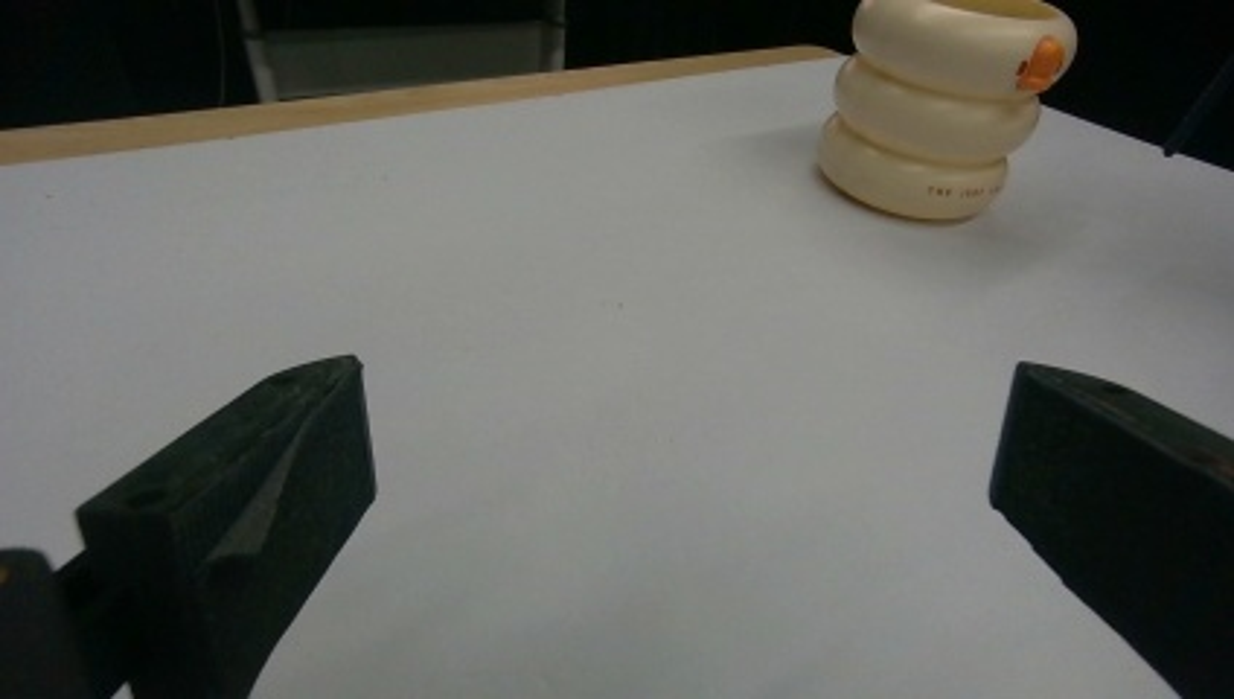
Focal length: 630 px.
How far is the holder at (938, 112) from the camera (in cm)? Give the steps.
Physical span ≈ 9.5 cm
Edges: (841, 70), (1031, 127)
Apparent span = √((1031 - 841)² + (127 - 70)²) = 198 px
Depth = focal length · physical span / apparent span = 630 · 9.5 / 198 = 30.2 cm
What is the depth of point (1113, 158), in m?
0.447
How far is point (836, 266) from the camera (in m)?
0.297
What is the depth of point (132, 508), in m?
0.053
